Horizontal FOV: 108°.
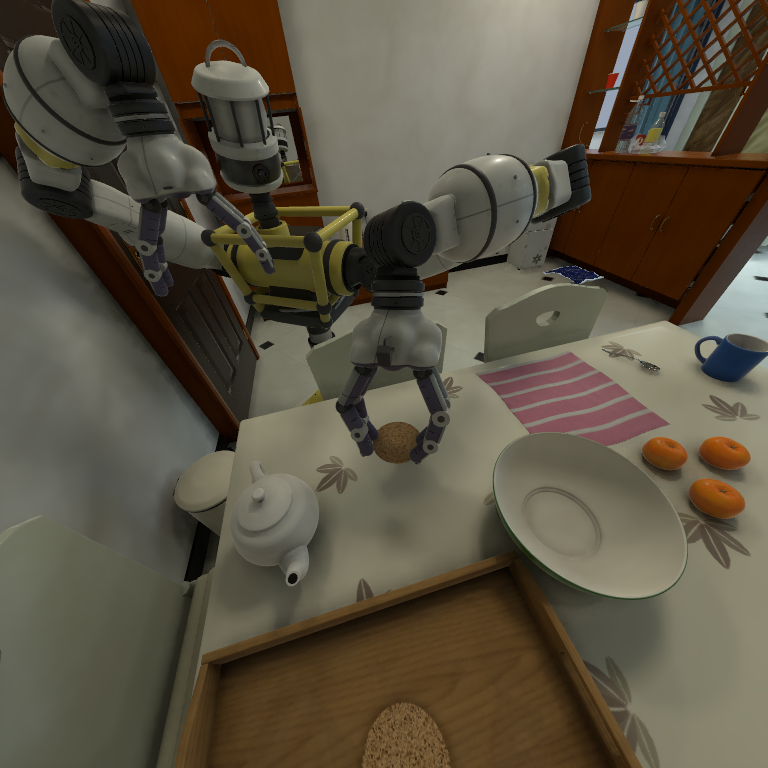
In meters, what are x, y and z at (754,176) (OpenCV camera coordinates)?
(2.107, -1.180, 1.579)

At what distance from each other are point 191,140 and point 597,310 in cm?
261.9

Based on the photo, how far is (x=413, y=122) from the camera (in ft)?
7.586

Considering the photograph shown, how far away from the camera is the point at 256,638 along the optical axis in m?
0.376

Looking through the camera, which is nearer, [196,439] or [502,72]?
[196,439]

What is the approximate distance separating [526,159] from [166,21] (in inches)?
111.78

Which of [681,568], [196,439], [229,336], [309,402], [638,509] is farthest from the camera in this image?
[229,336]

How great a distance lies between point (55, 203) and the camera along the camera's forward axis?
672mm

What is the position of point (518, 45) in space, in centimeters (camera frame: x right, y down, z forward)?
(105.2, -264.9, 217.3)

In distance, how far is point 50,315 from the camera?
2.582 ft

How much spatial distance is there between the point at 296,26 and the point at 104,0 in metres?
1.036

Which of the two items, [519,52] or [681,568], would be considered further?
[519,52]

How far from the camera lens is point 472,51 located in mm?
2131

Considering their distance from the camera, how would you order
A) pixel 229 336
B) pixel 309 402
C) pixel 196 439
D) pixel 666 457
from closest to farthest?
pixel 666 457
pixel 196 439
pixel 309 402
pixel 229 336

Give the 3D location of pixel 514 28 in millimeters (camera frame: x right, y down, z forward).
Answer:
(991, -2699, 2108)

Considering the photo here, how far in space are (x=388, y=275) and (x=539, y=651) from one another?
55.2 centimetres

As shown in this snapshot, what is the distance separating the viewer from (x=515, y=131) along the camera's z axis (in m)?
2.528

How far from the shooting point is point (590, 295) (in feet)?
2.811

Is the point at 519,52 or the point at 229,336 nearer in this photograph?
the point at 229,336

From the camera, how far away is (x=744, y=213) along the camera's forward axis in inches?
65.56

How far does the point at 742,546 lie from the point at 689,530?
6.5 cm

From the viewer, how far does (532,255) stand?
9.884ft

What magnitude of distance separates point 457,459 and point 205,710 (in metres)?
0.515
